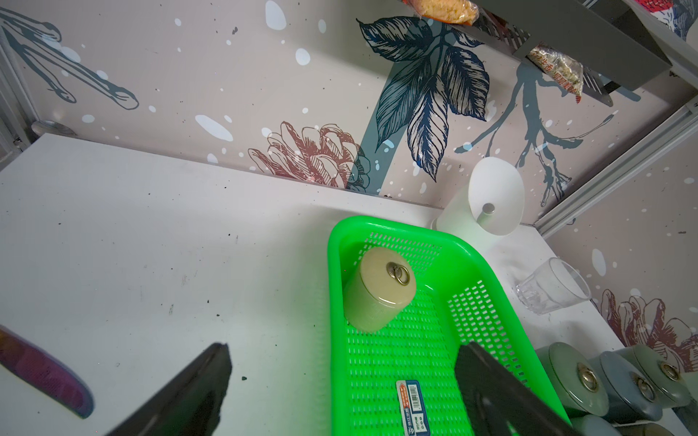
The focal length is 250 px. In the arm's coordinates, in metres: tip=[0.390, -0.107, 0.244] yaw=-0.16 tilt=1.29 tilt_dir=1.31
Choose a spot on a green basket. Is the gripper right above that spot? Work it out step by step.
Green basket: at (335, 302)
Where the gripper would land: (267, 431)
Offset right in the image ≈ 0.037 m
Offset up in the image ≈ 0.089 m
Image right, in the arm's axes = (cos(yaw), sin(yaw)) = (cos(-0.16), sin(-0.16)) = (0.987, -0.159)
Image up, in the arm's axes = (-sin(yaw), cos(yaw)) = (0.159, 0.987)
Move = offset right × image right + offset up × image up = 0.037 × (0.987, -0.159) + 0.089 × (0.159, 0.987) = (0.051, 0.082) m
Goal = tip + move = (0.390, -0.107) + (0.051, 0.082) = (0.441, -0.025) m
Distance to move = √(0.051² + 0.082²) = 0.097 m
Lined up (within 0.02 m)? 0.097 ≥ 0.02, so no
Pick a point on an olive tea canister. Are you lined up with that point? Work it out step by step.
Olive tea canister: at (377, 295)
Where the gripper would land: (267, 431)
Offset right in the image ≈ 0.086 m
Offset up in the image ≈ 0.105 m
Image right, in the arm's axes = (cos(yaw), sin(yaw)) = (cos(-0.16), sin(-0.16)) = (0.987, -0.159)
Image up, in the arm's axes = (-sin(yaw), cos(yaw)) = (0.159, 0.987)
Move = offset right × image right + offset up × image up = 0.086 × (0.987, -0.159) + 0.105 × (0.159, 0.987) = (0.102, 0.090) m
Goal = tip + move = (0.390, -0.107) + (0.102, 0.090) = (0.492, -0.017) m
Distance to move = √(0.102² + 0.090²) = 0.136 m
Lined up (within 0.02 m)? 0.136 ≥ 0.02, so no
